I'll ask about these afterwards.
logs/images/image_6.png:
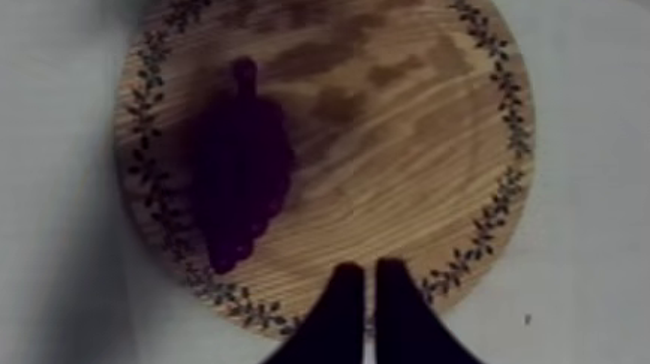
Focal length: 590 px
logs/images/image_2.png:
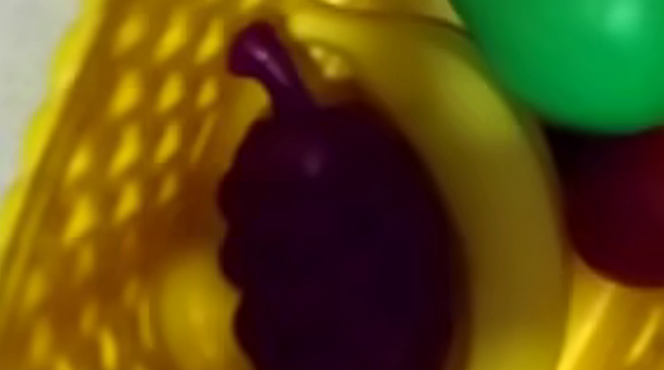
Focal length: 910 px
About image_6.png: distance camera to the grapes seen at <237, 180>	36.5 centimetres
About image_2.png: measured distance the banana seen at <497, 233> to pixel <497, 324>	2.5 centimetres
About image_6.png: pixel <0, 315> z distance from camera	34.9 centimetres
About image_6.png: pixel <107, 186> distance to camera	36.3 centimetres
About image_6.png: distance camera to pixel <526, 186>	41.9 centimetres
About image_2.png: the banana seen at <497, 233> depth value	21.8 centimetres
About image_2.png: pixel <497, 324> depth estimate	22.5 centimetres
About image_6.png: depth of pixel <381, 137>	40.2 centimetres
